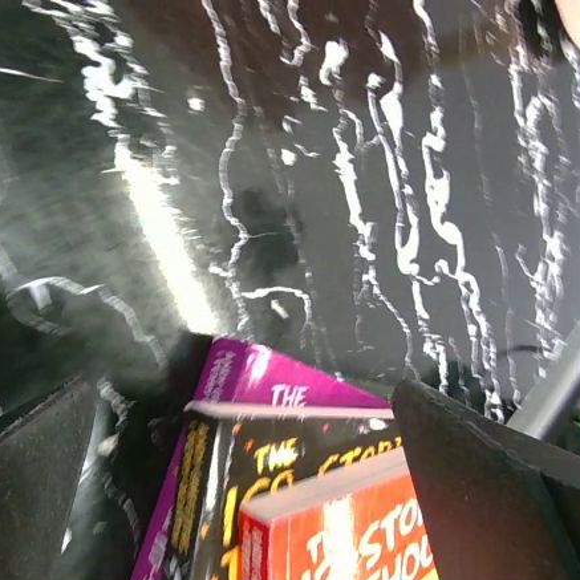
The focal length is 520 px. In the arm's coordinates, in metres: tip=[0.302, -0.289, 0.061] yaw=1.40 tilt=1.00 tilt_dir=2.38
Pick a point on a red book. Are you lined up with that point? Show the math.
Red book: pixel (336, 554)
Going straight down, the gripper lands at: (155, 366)
Offset right in the picture ≈ 0.035 m
Offset up in the picture ≈ -0.060 m
Picture right, in the arm's axes = (cos(yaw), sin(yaw)) = (cos(1.40), sin(1.40)) = (0.170, 0.985)
Picture up, in the arm's axes = (-sin(yaw), cos(yaw)) = (-0.985, 0.170)
Move = offset right * picture right + offset up * picture up = 0.035 * (0.170, 0.985) + (-0.060) * (-0.985, 0.170) = (0.065, 0.024) m
Target = tip + move = (0.302, -0.289) + (0.065, 0.024) = (0.367, -0.265) m
Length of the move = sqrt(0.065^2 + 0.024^2) = 0.069 m
Lined up (within 0.02 m)? 0.069 >= 0.02, so no
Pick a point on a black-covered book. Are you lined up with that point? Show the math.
Black-covered book: pixel (244, 450)
Going straight down, the gripper lands at: (155, 366)
Offset right in the picture ≈ 0.008 m
Offset up in the picture ≈ -0.022 m
Picture right, in the arm's axes = (cos(yaw), sin(yaw)) = (cos(1.40), sin(1.40)) = (0.170, 0.985)
Picture up, in the arm's axes = (-sin(yaw), cos(yaw)) = (-0.985, 0.170)
Move = offset right * picture right + offset up * picture up = 0.008 * (0.170, 0.985) + (-0.022) * (-0.985, 0.170) = (0.023, 0.004) m
Target = tip + move = (0.302, -0.289) + (0.023, 0.004) = (0.325, -0.285) m
Length of the move = sqrt(0.023^2 + 0.004^2) = 0.023 m
Lined up (within 0.02 m)? 0.023 >= 0.02, so no
